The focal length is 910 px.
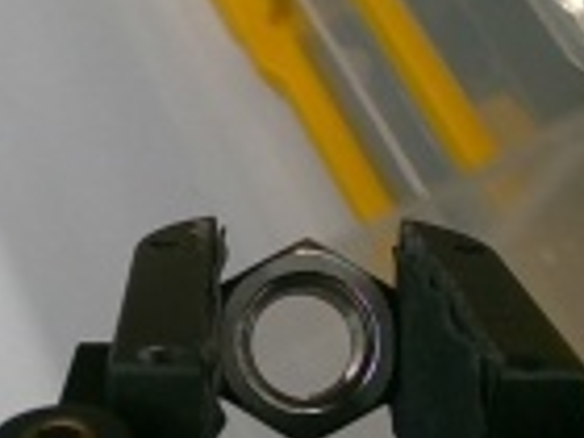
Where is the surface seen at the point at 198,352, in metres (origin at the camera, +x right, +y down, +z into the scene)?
(-0.008, 0.011, 0.077)

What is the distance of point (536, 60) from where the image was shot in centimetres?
19.4

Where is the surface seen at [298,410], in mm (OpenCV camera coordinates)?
(0, 20, 93)

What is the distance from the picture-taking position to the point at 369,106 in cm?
26.7

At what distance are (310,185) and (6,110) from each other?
0.414ft

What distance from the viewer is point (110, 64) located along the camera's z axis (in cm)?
36.8

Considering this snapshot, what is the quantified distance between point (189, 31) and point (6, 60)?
77mm

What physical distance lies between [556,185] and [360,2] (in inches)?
4.02

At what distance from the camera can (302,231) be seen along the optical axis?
34.9cm

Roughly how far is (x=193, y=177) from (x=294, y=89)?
0.05 m

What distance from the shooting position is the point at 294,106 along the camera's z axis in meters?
0.35

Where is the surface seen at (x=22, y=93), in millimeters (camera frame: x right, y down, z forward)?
(-110, -51, 362)

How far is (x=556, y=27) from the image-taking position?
0.16 meters

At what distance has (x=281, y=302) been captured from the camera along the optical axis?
0.10 meters

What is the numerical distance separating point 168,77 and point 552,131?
23.6 cm

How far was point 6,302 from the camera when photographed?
1.092 ft

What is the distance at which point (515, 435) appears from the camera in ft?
0.25
